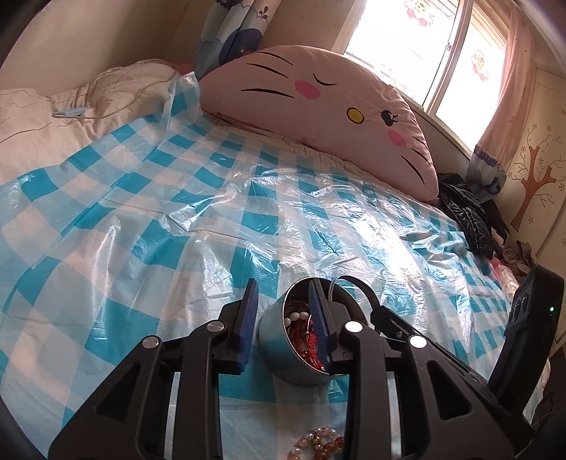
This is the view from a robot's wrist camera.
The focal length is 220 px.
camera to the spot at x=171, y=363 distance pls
~6.5 cm
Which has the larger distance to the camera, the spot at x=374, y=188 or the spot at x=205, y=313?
the spot at x=374, y=188
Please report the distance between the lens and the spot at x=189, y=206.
~28.7 cm
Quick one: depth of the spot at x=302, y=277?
~26.1 cm
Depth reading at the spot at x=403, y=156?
~72.6 cm
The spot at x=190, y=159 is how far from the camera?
~41.1 cm
